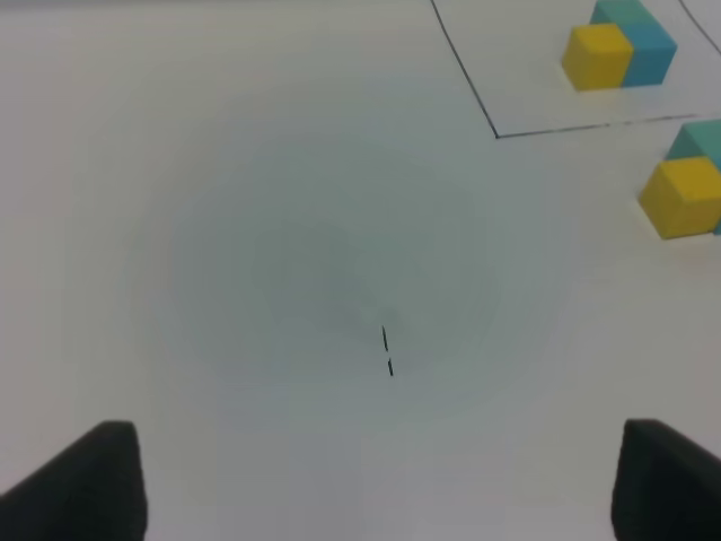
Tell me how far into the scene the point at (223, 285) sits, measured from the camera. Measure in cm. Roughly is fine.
45cm from the camera.
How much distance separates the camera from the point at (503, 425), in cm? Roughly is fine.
It's 40cm away.
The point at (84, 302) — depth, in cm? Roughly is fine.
Approximately 44cm.
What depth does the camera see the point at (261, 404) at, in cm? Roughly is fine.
Approximately 40cm.
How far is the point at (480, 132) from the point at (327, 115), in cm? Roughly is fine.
approx 12cm
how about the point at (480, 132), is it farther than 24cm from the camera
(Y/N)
Y
